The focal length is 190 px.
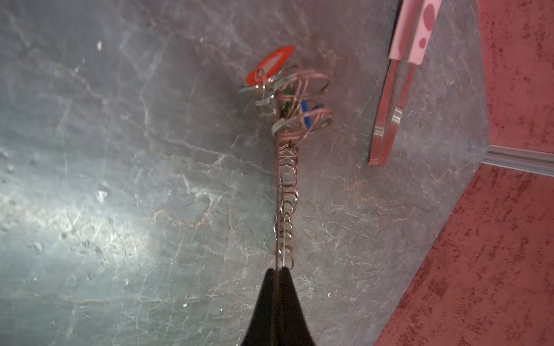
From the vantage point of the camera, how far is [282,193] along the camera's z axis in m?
0.19

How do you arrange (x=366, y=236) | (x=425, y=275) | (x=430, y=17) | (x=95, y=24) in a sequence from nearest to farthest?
(x=95, y=24) < (x=430, y=17) < (x=366, y=236) < (x=425, y=275)

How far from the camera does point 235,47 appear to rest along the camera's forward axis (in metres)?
0.13

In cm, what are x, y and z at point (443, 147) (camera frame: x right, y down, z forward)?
(28.6, -3.1, 32.8)

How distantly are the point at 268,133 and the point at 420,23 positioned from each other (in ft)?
0.56

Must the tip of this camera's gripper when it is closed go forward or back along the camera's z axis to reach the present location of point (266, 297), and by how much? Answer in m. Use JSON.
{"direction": "back", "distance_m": 0.022}

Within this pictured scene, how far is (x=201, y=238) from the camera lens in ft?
0.53

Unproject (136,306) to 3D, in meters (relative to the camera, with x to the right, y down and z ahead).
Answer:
(-0.106, 0.101, 0.150)

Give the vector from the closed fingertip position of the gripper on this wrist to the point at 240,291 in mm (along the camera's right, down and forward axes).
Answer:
(-33, 67, 103)

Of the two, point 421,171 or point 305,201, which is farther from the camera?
point 421,171

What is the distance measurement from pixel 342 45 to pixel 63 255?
0.25m

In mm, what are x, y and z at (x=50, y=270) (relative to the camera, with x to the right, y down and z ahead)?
(-136, 59, 118)

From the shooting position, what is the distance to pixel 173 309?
167mm

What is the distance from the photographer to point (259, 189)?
174 millimetres

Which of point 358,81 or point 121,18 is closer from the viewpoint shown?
point 121,18

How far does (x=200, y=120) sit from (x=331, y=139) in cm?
12.7

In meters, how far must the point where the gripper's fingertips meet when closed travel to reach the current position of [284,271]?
0.008

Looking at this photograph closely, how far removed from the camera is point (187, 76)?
124mm

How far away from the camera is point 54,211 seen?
0.366ft

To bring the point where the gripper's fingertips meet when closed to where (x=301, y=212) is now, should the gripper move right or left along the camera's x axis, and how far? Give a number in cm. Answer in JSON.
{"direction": "right", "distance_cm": 3.0}

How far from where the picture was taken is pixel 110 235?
0.422 feet

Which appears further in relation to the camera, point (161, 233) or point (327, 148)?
point (327, 148)

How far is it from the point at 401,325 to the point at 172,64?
2.141 feet

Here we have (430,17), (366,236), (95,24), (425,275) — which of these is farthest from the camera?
(425,275)

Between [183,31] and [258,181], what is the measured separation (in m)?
0.11

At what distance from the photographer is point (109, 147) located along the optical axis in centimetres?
11.5

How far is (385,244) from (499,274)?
302mm
